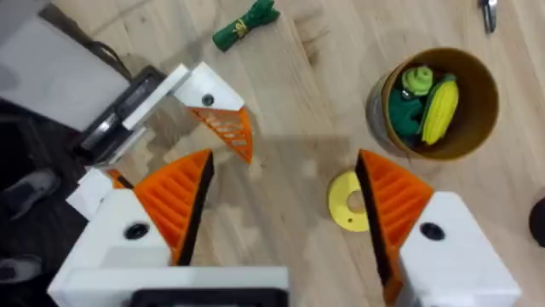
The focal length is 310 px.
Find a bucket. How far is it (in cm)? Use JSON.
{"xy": [447, 60], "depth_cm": 39.5}
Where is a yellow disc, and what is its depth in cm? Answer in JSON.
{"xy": [352, 221], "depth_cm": 45.7}
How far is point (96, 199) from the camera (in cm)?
28.0
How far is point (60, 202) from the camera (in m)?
1.235
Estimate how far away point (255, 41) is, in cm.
45.7
